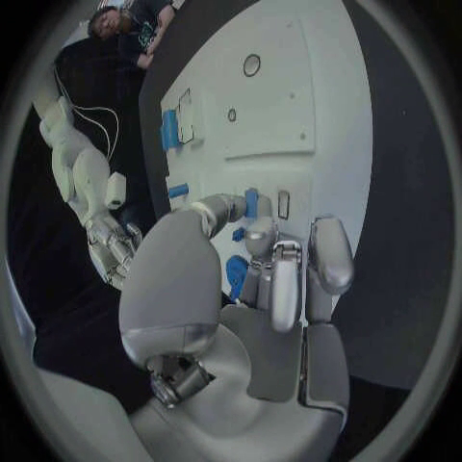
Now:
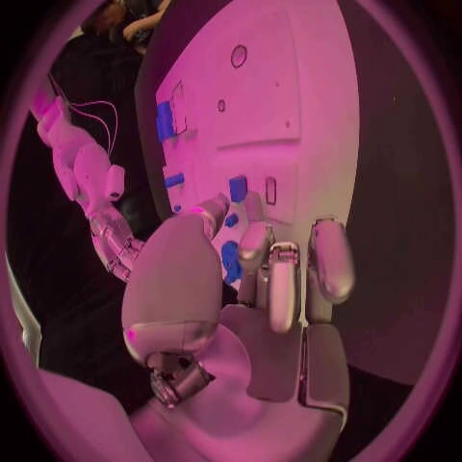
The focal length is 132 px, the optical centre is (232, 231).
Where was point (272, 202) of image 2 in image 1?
[285, 216]
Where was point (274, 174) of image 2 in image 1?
[287, 187]
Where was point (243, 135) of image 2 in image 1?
[255, 146]
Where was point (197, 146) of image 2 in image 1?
[204, 157]
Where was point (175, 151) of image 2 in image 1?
[180, 161]
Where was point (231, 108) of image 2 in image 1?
[242, 117]
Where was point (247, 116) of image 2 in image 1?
[260, 127]
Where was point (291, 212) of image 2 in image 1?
[304, 226]
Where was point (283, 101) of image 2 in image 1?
[298, 112]
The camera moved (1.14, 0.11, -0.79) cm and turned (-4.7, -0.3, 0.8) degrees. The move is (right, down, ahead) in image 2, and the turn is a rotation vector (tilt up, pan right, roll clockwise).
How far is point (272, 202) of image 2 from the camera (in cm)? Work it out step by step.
Match in image 1: (285, 216)
Lens distortion: too large to triangulate
Depth by eye ≈ 13.2 cm
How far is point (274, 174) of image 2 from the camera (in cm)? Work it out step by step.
Match in image 1: (287, 187)
Lens distortion: too large to triangulate
Depth by eye ≈ 12.1 cm
